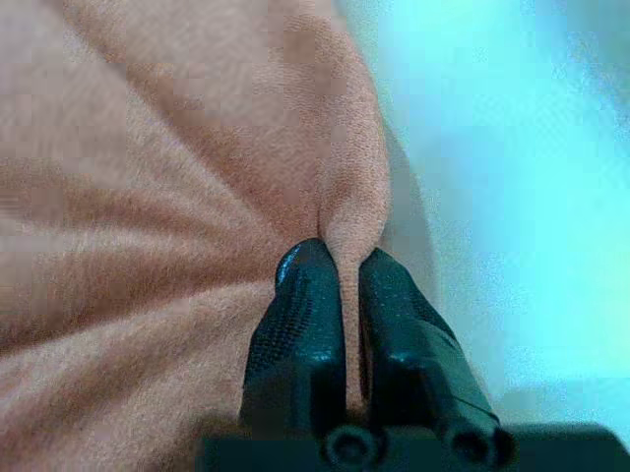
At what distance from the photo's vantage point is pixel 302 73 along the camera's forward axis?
10.2 cm

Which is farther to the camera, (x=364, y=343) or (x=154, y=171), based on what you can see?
(x=154, y=171)

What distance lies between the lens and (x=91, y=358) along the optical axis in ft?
0.256

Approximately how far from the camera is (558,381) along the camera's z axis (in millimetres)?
87

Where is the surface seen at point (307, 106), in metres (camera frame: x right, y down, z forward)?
(-0.002, -0.033, 0.103)

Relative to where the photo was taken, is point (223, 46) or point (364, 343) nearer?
point (364, 343)

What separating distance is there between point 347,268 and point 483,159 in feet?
0.196

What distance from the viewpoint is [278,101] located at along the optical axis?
4.15 inches

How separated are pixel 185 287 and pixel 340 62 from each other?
66mm

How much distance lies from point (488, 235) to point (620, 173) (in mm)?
32

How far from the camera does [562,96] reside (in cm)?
10.4

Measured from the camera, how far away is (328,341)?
0.061 metres

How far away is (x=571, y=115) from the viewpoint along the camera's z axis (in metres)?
0.102

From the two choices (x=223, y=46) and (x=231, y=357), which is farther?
(x=223, y=46)

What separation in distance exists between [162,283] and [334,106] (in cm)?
5.8

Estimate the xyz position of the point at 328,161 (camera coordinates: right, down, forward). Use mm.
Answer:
(3, -17, 96)

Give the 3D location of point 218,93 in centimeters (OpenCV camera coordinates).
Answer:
(-2.6, -3.7, 10.4)

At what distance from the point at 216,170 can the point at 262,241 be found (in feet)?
0.074

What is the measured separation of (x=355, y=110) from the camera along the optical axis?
3.67 inches

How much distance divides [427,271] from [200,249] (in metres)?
0.062

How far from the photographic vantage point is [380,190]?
9.1 cm
